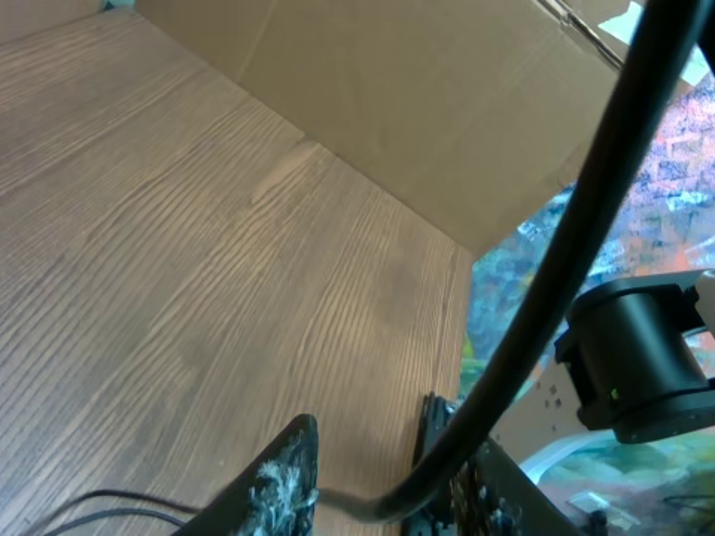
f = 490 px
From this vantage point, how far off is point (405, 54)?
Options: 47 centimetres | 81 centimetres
81 centimetres
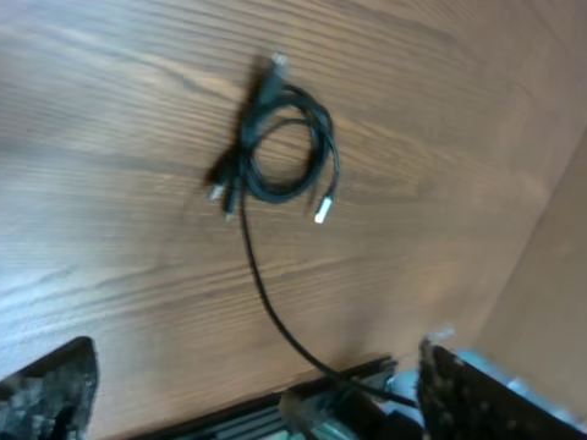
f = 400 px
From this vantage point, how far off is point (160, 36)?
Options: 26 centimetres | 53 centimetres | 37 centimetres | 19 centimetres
26 centimetres
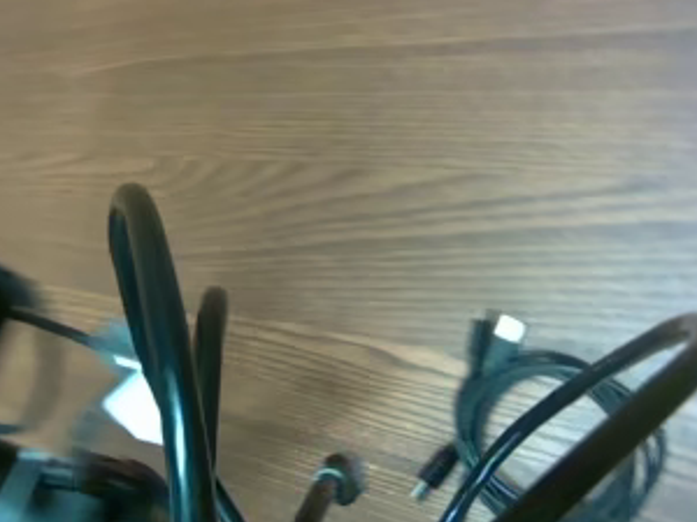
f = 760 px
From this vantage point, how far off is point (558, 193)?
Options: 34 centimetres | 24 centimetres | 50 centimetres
50 centimetres
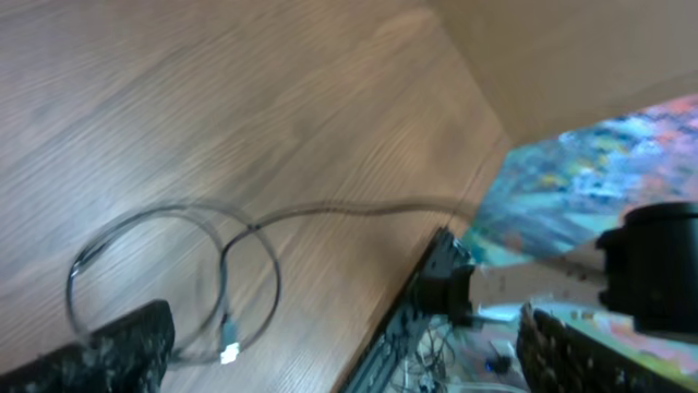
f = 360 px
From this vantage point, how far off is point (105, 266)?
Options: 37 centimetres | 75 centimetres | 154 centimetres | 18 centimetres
37 centimetres
